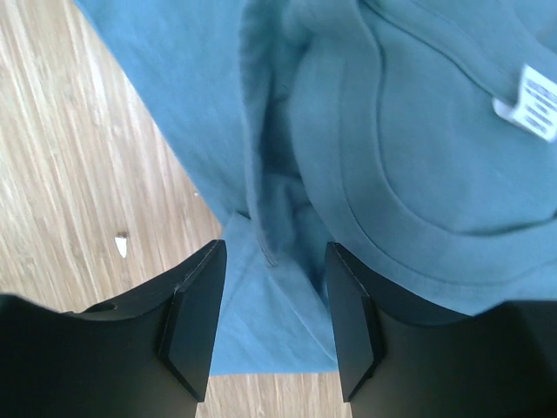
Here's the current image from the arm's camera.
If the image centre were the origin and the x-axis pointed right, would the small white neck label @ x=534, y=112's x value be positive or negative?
positive
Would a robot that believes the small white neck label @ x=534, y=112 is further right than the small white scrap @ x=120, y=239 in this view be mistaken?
no
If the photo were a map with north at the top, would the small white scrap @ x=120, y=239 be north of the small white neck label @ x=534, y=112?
no
